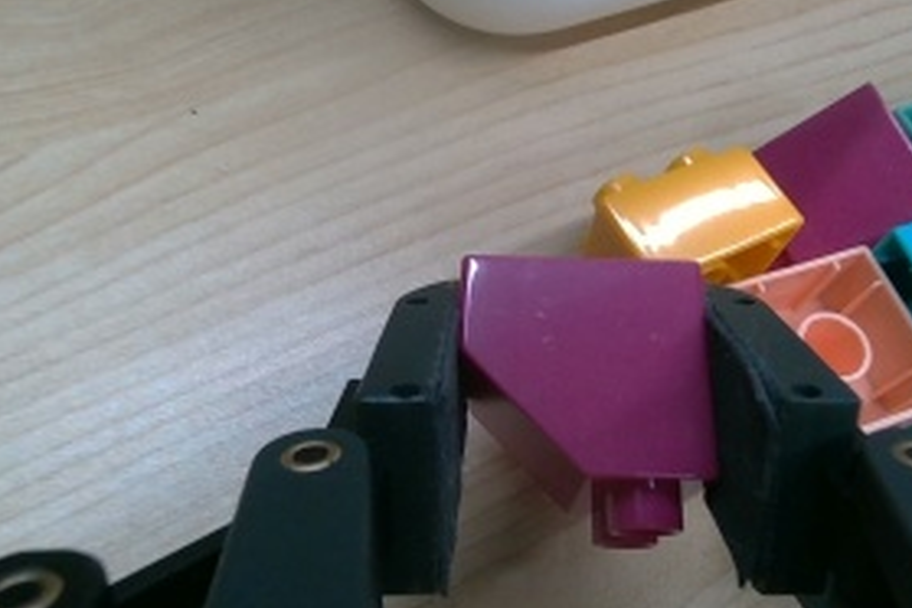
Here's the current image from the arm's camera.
Q: An arrow in the image starts at the salmon brick at 848,341 and ends at the orange brick at 694,210. Ignoring vertical movement, which way does it point, right or left?
A: left
Q: Moving the orange brick at 694,210 which way, left or right, would make it less off-centre in the picture?
A: left
Q: Is the list [the salmon brick at 848,341, the purple sloped brick at 590,357] already sorted by image x from smallest to largest, with x growing rightward?
A: no
